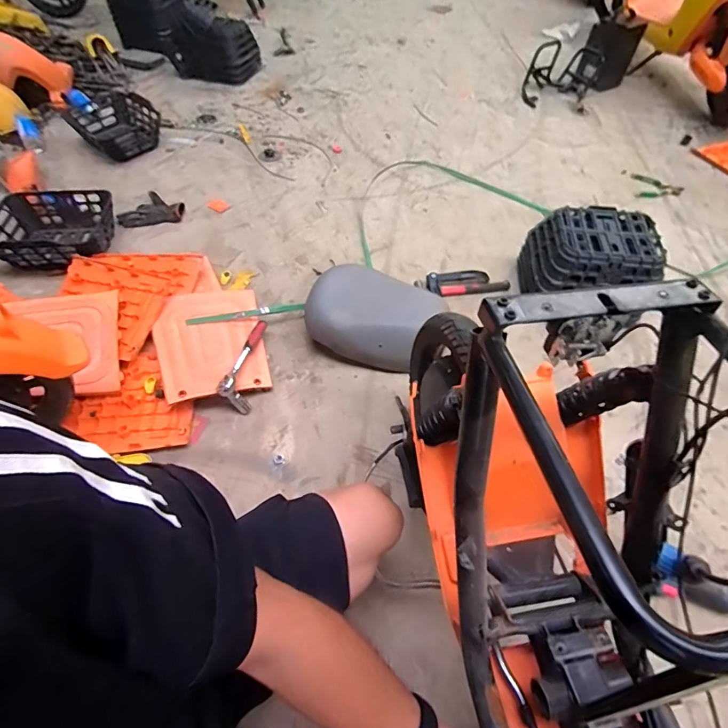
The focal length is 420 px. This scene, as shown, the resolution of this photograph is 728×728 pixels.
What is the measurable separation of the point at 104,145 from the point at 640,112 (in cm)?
233.2

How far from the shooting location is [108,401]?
96.8 cm

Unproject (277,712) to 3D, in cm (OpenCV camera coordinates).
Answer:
(-14.3, 57.3, 69.4)

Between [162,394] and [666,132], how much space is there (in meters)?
2.330

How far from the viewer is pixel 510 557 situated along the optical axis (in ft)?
1.847

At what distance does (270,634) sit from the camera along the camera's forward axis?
0.310 meters

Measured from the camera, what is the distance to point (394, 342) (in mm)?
1021

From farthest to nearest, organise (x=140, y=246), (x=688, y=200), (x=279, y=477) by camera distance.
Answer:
(x=688, y=200)
(x=140, y=246)
(x=279, y=477)

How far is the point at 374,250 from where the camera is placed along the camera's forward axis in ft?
4.442

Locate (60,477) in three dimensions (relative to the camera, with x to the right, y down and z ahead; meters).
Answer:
(-0.153, 0.057, 0.213)

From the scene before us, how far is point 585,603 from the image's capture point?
50.7cm

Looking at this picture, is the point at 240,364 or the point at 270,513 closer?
the point at 270,513

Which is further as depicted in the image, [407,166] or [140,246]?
[407,166]

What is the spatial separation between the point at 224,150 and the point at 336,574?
64.30 inches

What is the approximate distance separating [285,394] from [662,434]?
777 millimetres

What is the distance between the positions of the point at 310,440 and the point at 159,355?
0.417 metres

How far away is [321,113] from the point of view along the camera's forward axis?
1.858 metres

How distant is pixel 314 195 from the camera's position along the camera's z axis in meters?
1.510

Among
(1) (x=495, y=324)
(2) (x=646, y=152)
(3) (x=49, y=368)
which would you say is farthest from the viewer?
(2) (x=646, y=152)

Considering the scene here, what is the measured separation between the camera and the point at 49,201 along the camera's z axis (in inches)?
49.97

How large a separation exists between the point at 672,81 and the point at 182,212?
94.04 inches

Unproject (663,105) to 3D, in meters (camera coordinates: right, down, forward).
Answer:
(1.465, -1.261, 2.063)

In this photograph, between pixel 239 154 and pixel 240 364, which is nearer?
pixel 240 364
